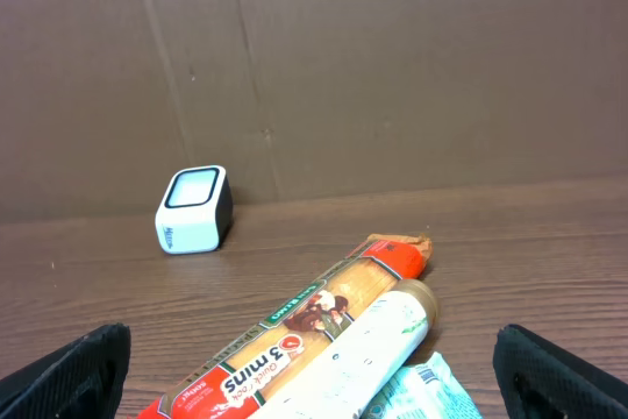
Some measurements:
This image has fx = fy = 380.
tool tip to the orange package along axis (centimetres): 12
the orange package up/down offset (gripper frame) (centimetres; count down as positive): 15
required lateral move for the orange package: left
